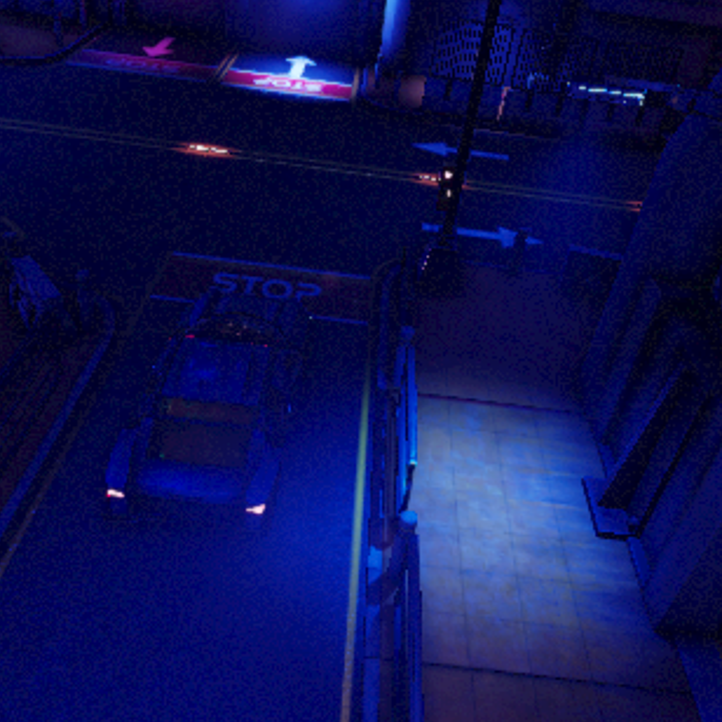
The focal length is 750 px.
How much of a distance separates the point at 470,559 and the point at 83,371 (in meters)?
6.64

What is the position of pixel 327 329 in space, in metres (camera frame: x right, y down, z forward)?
(-0.64, -0.56, 13.99)

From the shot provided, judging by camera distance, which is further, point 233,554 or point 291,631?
point 233,554

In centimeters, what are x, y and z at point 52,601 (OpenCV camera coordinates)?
(-360, 282, 859)

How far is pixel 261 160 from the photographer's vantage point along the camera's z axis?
66.6 feet

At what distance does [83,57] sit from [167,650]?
23347 mm

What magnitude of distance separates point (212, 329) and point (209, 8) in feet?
77.2

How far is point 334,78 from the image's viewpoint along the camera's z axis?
1078 inches

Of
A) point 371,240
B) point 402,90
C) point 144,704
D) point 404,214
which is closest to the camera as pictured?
point 144,704

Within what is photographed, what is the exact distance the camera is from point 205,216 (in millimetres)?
17166

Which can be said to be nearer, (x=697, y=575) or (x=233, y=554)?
(x=697, y=575)

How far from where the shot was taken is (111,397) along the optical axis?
38.3ft

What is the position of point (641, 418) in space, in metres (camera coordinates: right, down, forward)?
(3.98, 0.84, 10.69)

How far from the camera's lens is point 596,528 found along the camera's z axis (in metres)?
10.3

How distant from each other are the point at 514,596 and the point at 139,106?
18968mm

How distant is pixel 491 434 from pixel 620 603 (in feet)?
10.8

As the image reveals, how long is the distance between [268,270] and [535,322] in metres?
5.49

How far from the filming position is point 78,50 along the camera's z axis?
86.8 feet

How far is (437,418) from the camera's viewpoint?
469 inches

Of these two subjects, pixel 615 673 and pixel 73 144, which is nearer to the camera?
pixel 615 673

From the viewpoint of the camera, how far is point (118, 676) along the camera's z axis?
7936 mm

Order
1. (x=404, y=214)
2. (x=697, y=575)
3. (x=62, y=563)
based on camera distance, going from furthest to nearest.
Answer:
(x=404, y=214) > (x=62, y=563) > (x=697, y=575)

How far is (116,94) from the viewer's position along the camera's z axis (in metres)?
23.2
